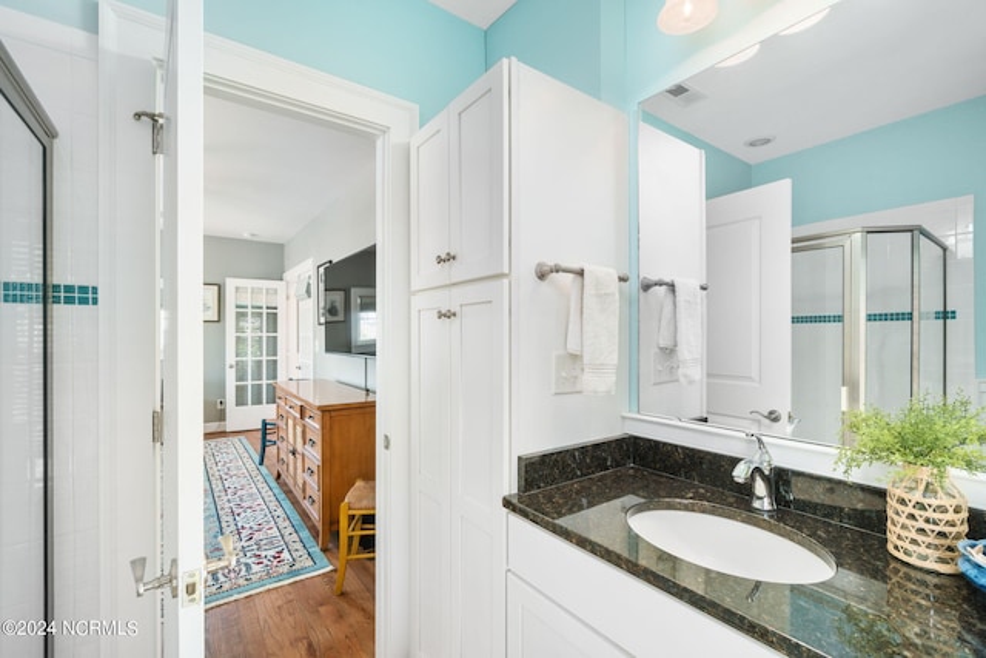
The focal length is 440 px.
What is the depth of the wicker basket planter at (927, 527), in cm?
81.6
